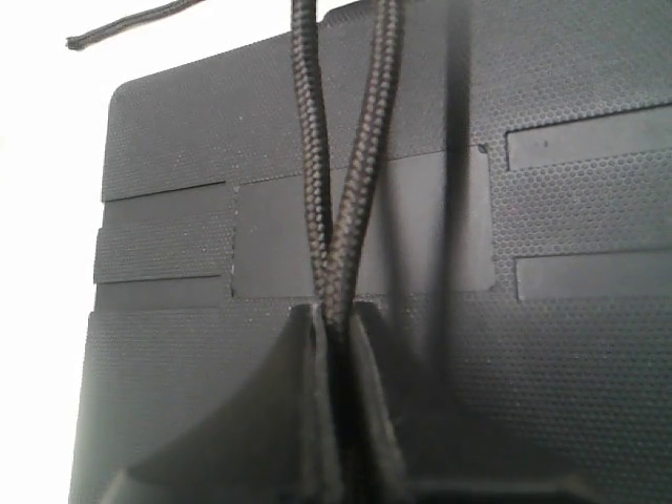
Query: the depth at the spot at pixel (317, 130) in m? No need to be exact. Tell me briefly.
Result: It's about 0.13 m away.
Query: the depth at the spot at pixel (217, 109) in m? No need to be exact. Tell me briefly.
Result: It's about 0.22 m away.
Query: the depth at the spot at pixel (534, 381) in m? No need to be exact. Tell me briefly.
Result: It's about 0.14 m away.
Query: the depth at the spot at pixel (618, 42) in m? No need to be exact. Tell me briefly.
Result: It's about 0.14 m away.
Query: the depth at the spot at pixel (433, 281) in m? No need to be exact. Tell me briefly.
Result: It's about 0.16 m away.
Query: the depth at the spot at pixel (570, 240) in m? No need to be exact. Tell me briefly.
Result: It's about 0.14 m away.
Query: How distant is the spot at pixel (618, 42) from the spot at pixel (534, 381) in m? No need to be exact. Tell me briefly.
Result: About 0.10 m apart.
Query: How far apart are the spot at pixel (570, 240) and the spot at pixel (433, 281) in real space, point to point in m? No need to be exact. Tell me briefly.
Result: Roughly 0.04 m.
